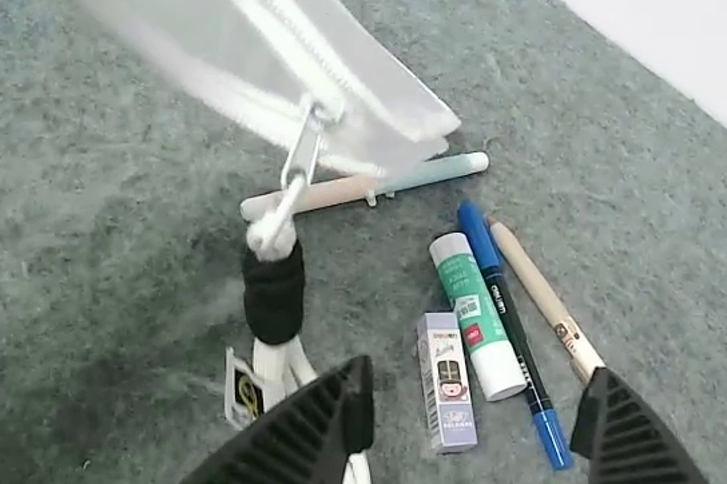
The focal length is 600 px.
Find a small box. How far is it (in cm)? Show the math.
Location: (445, 384)
Edge pixels: (435, 313), (455, 451)
Size in pixels = √((455 - 435)² + (451 - 313)²) = 139 px
Real size ≈ 6.1 cm
Depth = focal length × real size / size in pixels = 600 × 6.1 / 139 = 26.3 cm
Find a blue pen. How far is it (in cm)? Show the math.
Location: (472, 222)
Edge pixels: (465, 202), (565, 468)
Size in pixels = √((565 - 465)² + (468 - 202)²) = 284 px
Real size ≈ 14.2 cm
Depth = focal length × real size / size in pixels = 600 × 14.2 / 284 = 30.0 cm
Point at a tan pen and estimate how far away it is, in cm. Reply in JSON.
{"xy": [584, 357], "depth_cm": 29.0}
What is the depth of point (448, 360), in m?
0.263
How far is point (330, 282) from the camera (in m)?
0.284
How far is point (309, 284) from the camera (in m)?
0.282
